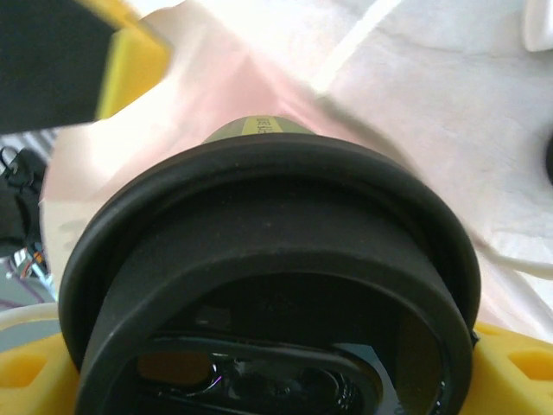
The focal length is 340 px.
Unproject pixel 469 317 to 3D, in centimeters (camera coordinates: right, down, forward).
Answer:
(4.6, 2.6, 7.9)

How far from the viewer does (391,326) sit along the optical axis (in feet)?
0.247

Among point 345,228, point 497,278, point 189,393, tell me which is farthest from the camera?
point 497,278

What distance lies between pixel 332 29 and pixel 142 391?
1.258ft

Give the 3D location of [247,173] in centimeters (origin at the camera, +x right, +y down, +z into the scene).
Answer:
(-0.5, -0.7, 6.6)

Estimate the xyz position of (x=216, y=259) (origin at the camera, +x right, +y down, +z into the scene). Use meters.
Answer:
(-0.009, 0.008, 0.055)

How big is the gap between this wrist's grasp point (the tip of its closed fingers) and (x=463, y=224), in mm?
317

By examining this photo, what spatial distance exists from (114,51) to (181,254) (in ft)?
0.283

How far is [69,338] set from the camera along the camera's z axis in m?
0.075

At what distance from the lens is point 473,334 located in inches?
2.99

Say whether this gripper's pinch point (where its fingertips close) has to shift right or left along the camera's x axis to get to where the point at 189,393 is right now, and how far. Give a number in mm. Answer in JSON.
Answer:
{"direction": "left", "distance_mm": 22}

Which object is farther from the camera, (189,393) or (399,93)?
(399,93)

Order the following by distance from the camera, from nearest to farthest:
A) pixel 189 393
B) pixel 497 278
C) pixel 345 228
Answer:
1. pixel 345 228
2. pixel 189 393
3. pixel 497 278

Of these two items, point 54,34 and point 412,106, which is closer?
point 54,34

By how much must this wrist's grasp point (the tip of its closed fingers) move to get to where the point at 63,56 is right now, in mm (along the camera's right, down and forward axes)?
(-66, -82, 10)

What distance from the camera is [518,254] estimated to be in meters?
0.332

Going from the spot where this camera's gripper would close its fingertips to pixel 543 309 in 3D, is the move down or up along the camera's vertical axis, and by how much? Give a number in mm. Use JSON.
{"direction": "down", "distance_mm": 64}

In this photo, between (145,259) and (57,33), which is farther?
(57,33)

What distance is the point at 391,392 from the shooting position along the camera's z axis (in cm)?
8.3

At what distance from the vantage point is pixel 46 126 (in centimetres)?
11.7

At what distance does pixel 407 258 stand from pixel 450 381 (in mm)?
32

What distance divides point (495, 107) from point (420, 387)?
1.133 feet

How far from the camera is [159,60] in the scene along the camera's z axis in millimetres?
134

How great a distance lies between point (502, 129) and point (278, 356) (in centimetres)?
36.0

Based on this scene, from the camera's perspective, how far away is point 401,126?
1.157 ft

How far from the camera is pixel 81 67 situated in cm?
10.8
